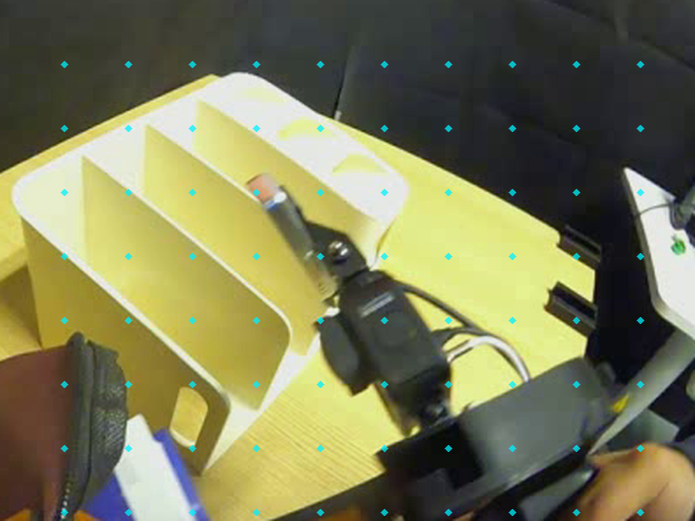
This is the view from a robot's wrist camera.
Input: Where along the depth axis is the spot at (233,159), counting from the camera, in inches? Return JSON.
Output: {"answer_in": 22.8}
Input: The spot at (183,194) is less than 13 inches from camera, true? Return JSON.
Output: {"answer": false}
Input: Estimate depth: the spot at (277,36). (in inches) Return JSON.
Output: {"answer_in": 41.5}
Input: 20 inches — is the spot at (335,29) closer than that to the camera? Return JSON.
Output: {"answer": false}
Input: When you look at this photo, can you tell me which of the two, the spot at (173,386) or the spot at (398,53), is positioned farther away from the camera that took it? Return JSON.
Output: {"answer": "spot at (398,53)"}
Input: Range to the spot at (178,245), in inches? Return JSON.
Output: {"answer_in": 17.0}
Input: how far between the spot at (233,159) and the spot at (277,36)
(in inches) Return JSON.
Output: {"answer_in": 23.9}
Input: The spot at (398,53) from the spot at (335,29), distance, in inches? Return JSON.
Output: {"answer_in": 8.0}
